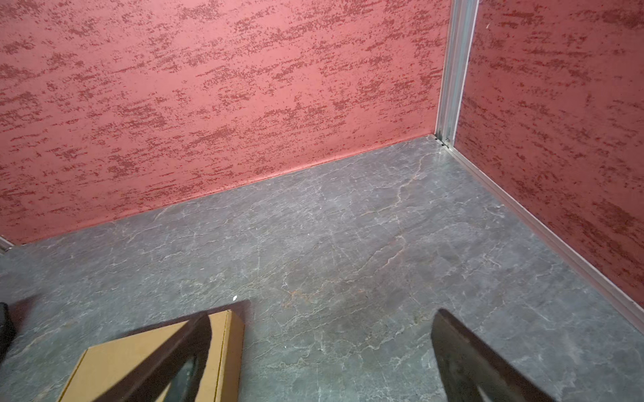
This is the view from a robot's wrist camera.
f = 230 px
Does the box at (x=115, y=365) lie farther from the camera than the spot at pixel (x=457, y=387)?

yep

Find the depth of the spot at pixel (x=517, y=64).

36.0 centimeters

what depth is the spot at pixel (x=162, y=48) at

40.1 centimeters

